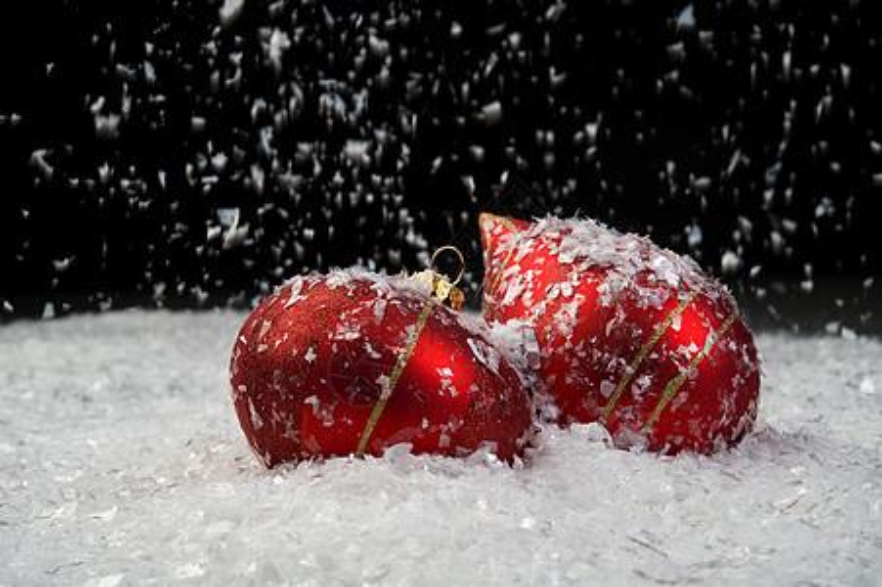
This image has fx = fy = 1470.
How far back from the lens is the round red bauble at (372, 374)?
Roughly 13.7 in from the viewpoint.
